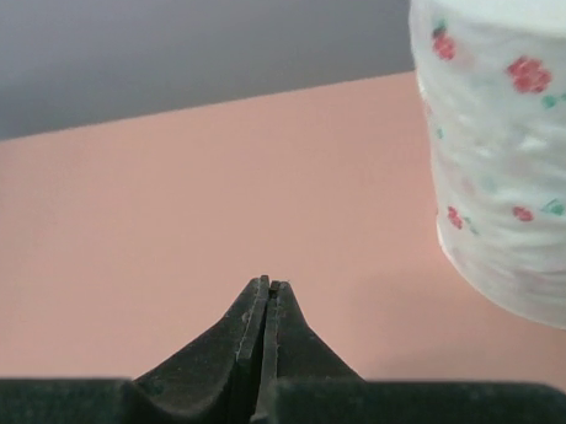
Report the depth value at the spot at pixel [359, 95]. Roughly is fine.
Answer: Maybe 30 cm.
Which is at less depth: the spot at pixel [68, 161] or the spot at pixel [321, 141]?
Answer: Going with the spot at pixel [321, 141].
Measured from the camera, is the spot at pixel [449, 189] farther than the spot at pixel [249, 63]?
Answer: Nope
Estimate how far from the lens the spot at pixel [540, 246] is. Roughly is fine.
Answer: Its depth is about 16 cm.
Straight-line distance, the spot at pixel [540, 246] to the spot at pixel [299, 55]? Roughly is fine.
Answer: Roughly 27 cm in a straight line.
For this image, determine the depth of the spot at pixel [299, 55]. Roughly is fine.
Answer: Depth: 39 cm.
